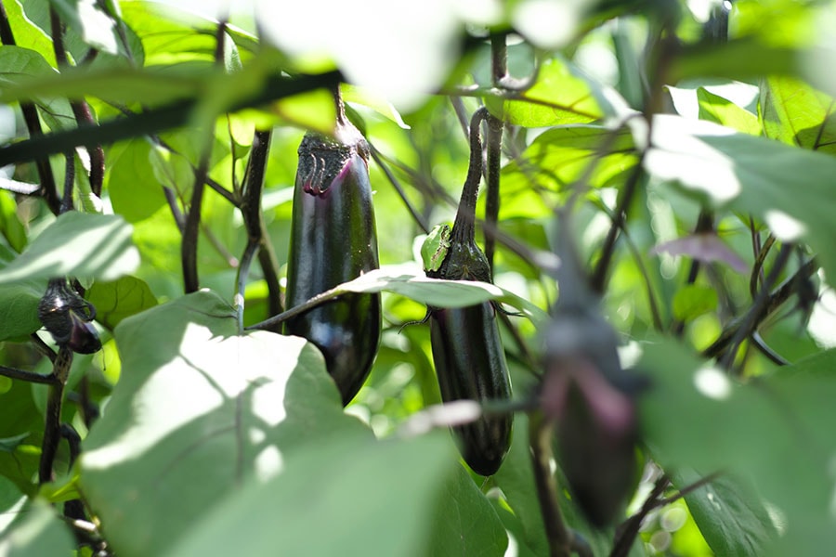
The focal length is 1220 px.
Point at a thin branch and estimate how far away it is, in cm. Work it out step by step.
Location: (79, 106)
Opposite edges: (49, 7), (99, 195)
Size in the image = √((99 - 49)² + (195 - 7)²) = 195 px
Actual size ≈ 11.2 cm
Distance = focal length × actual size / size in the image = 1220 × 11.2 / 195 = 70.1 cm
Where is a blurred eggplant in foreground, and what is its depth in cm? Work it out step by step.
Location: (590, 395)
Opposite edges: (562, 217), (609, 524)
Size in the image = √((609 - 562)² + (524 - 217)²) = 311 px
Actual size ≈ 11.3 cm
Distance = focal length × actual size / size in the image = 1220 × 11.3 / 311 = 44.3 cm
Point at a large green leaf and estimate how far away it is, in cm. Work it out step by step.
Location: (435, 290)
Opposite edges: (323, 293), (544, 312)
Size in the image = √((544 - 323)² + (312 - 293)²) = 222 px
Actual size ≈ 10.8 cm
Distance = focal length × actual size / size in the image = 1220 × 10.8 / 222 = 59.4 cm
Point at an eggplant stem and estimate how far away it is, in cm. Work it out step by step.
Location: (470, 184)
Opposite edges: (462, 243), (482, 107)
Size in the image = √((482 - 462)² + (243 - 107)²) = 137 px
Actual size ≈ 7.6 cm
Distance = focal length × actual size / size in the image = 1220 × 7.6 / 137 = 67.7 cm
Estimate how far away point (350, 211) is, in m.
0.671
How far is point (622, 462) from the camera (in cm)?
44.7
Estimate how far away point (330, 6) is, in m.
0.475
